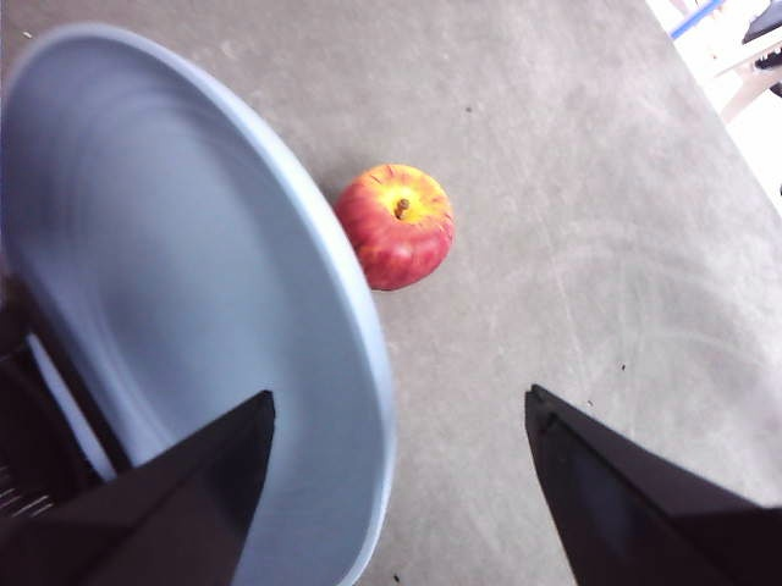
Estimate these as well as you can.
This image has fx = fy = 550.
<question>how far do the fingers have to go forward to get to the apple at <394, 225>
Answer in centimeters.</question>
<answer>21.1 cm</answer>
